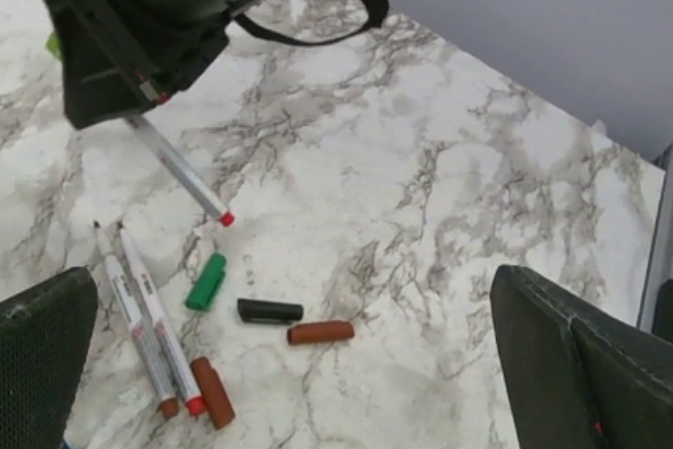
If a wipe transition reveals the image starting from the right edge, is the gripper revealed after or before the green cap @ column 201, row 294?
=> Before
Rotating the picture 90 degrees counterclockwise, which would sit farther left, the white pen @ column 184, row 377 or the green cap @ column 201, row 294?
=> The green cap
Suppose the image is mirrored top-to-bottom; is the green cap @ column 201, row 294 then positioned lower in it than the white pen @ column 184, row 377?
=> Yes
